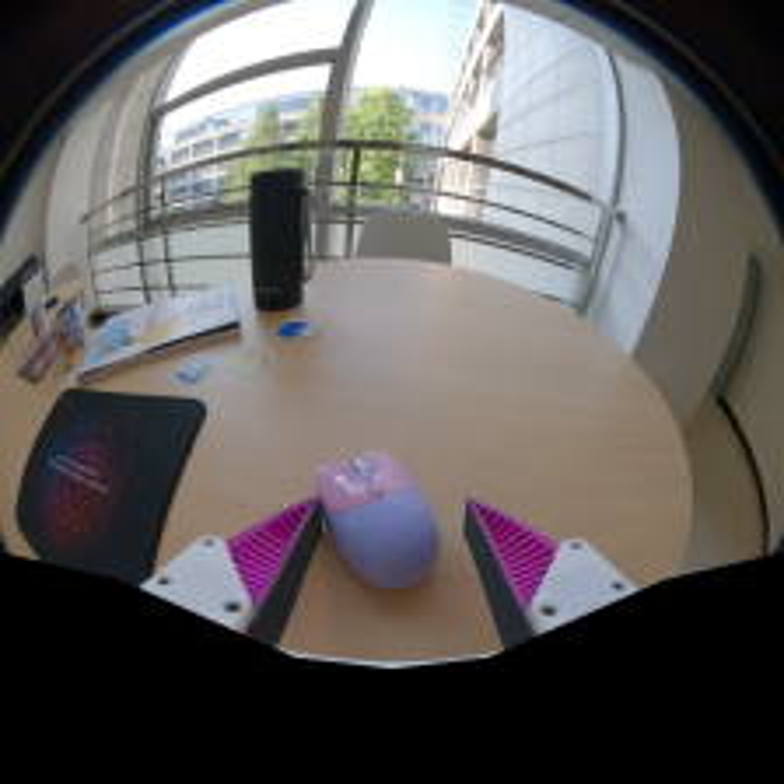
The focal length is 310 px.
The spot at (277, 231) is 12.0 cm above the work surface.
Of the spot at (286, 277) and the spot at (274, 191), the spot at (274, 191) is higher.
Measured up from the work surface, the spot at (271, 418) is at 0.0 cm.
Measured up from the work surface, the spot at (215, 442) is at 0.0 cm.
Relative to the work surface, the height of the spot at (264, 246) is 9.9 cm.
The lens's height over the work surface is 19.5 cm.
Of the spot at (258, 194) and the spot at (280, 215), the spot at (280, 215) is lower.
